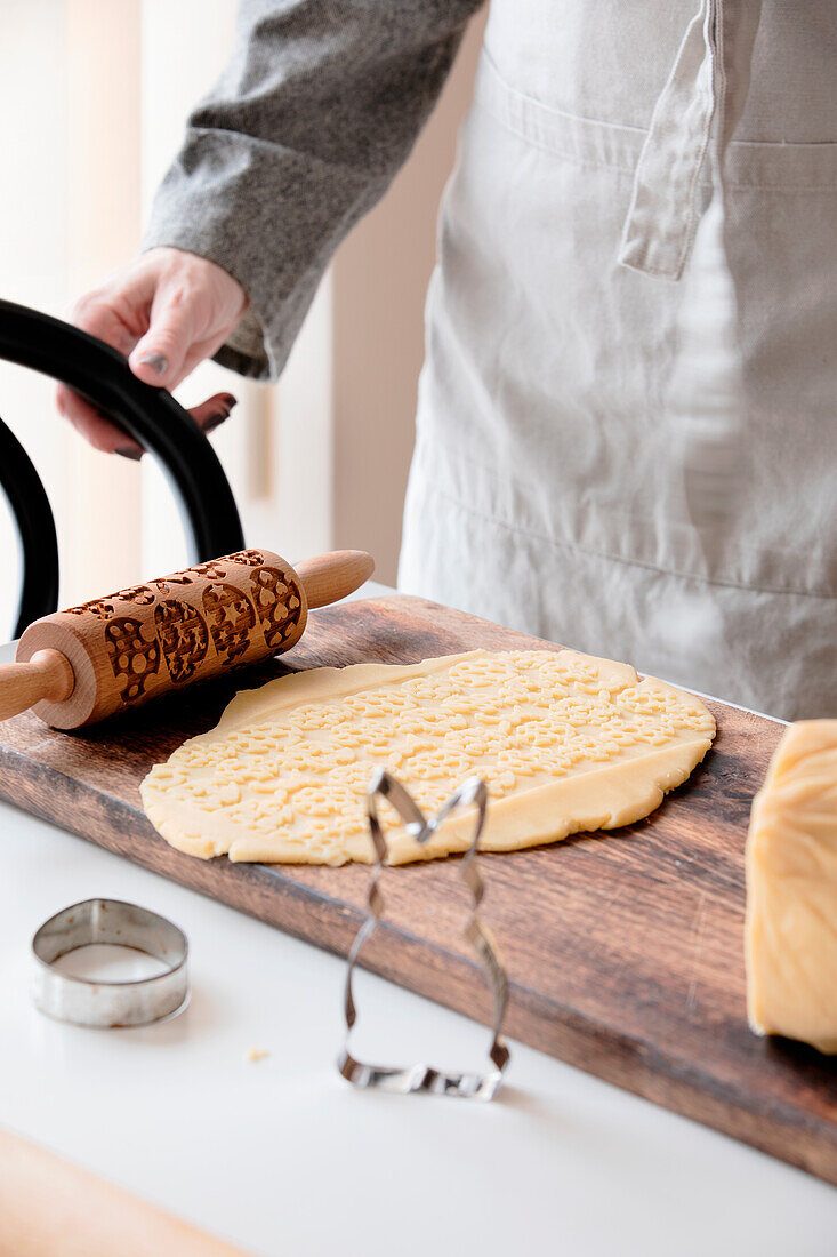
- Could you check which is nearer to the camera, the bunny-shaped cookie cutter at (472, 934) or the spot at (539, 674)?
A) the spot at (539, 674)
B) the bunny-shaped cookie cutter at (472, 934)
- B
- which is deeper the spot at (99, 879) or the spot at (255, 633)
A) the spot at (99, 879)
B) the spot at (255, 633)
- B
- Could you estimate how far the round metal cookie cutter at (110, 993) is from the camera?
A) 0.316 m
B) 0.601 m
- B
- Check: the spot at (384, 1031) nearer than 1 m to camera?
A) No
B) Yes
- B
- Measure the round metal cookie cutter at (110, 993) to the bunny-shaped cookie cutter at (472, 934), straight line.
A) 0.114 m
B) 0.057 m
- A
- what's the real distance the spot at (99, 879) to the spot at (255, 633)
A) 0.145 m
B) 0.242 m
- A
